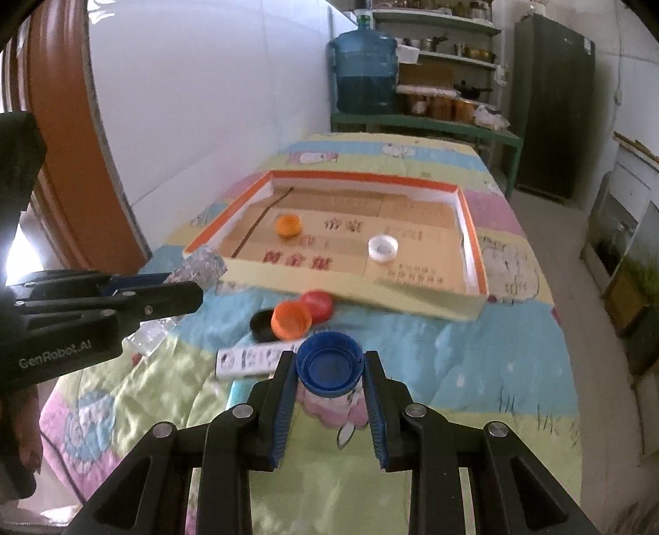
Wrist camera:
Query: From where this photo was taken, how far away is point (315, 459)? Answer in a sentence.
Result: Its depth is about 140 mm.
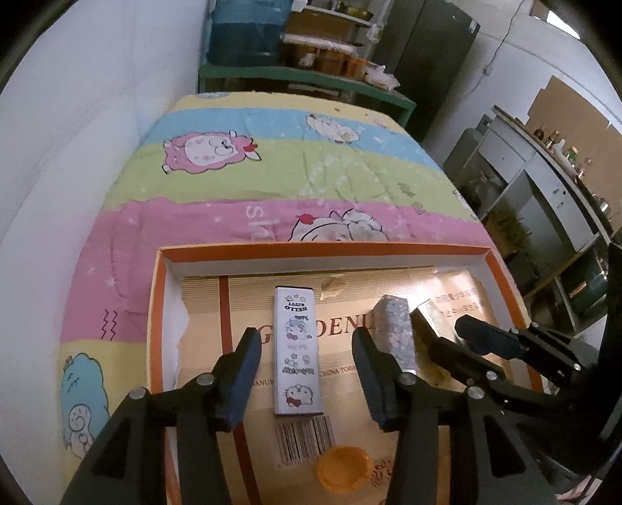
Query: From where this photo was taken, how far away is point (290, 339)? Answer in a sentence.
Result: Its depth is about 127 mm.
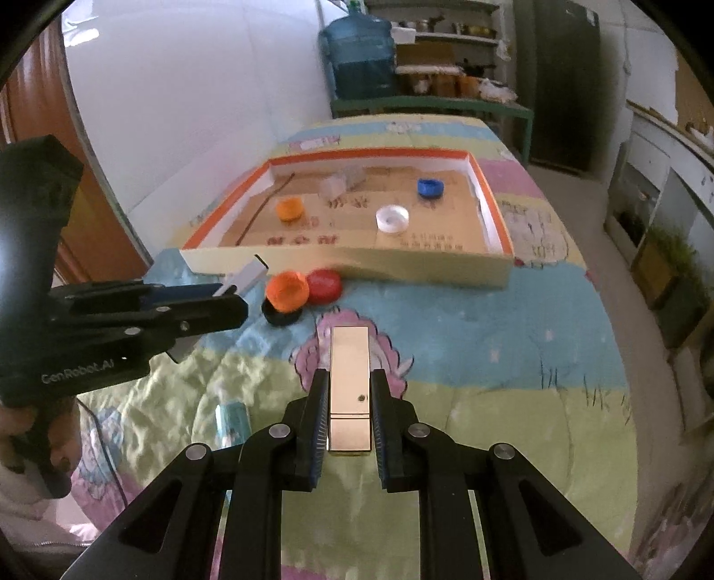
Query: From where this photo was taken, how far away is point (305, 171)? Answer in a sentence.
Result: Its depth is about 388 mm.
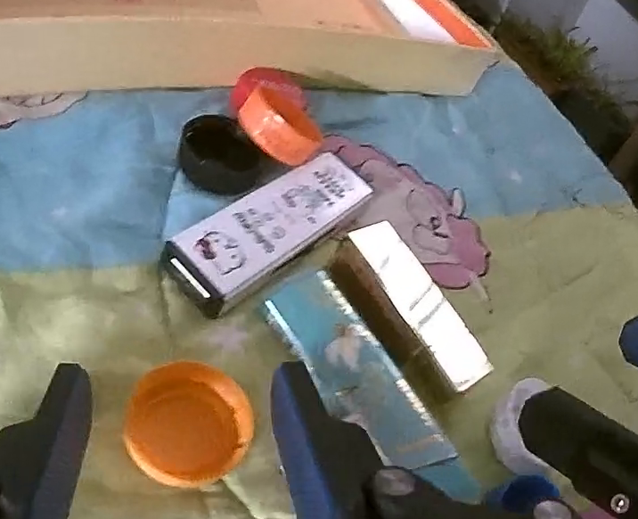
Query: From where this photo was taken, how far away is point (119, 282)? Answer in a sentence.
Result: Its depth is about 145 mm.
